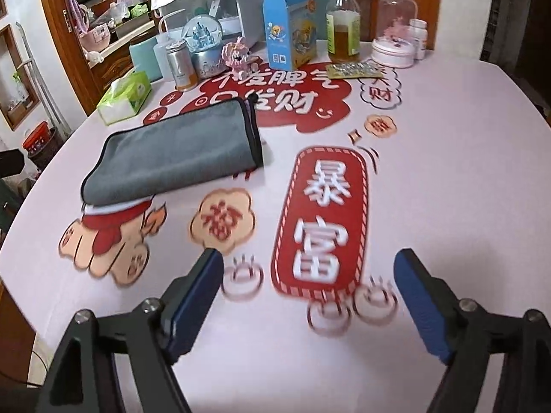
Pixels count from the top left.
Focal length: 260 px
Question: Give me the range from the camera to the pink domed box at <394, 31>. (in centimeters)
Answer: around 50.9 centimeters

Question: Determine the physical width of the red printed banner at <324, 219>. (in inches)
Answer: around 3.9 inches

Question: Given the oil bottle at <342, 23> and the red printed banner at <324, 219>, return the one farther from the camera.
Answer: the oil bottle

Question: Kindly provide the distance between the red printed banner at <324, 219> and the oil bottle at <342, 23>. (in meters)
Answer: around 0.428 meters

